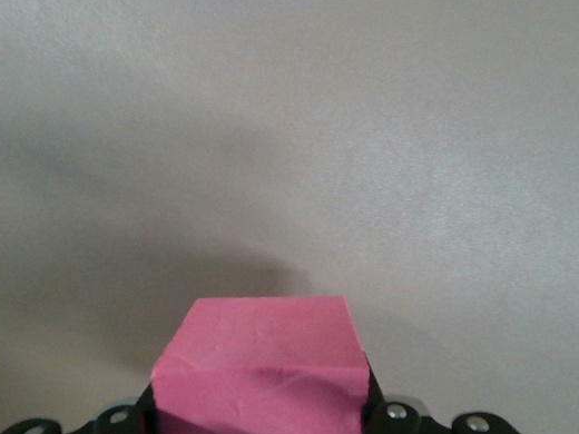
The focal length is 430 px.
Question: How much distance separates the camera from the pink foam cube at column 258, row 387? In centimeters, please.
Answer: Roughly 11.3 cm.

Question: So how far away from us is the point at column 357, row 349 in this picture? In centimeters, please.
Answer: I'd say 12.3 cm.

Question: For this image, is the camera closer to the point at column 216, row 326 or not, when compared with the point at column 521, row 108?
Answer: Yep

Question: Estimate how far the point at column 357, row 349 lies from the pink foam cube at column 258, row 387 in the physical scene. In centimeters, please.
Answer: ~3.0 cm

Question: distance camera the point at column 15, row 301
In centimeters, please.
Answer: Looks like 21.4 cm.

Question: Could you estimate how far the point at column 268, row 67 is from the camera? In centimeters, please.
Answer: 20.2 cm or so.

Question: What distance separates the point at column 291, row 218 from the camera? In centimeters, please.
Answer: The depth is 21.1 cm.

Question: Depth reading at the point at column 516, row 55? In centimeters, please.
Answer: That's 20.2 cm.

